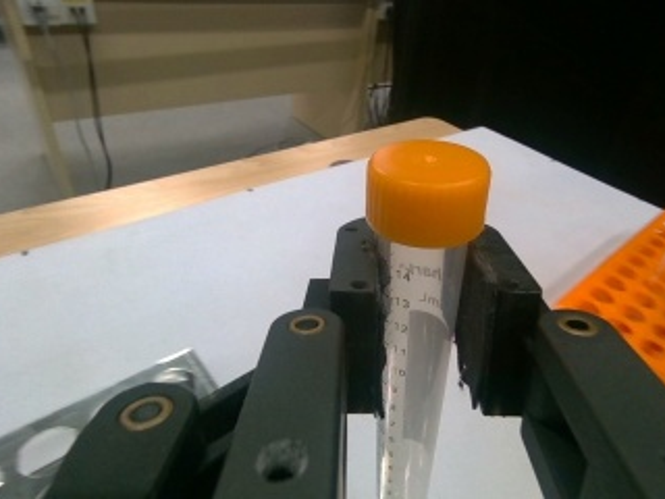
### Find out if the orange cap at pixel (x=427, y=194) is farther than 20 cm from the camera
no

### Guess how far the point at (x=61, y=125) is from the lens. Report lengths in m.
1.431 m

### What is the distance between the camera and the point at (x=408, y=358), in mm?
95 mm

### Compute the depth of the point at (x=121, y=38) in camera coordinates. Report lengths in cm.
138.0 cm

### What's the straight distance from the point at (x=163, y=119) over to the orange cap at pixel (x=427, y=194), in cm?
235.4 cm

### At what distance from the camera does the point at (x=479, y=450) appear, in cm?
25.9 cm

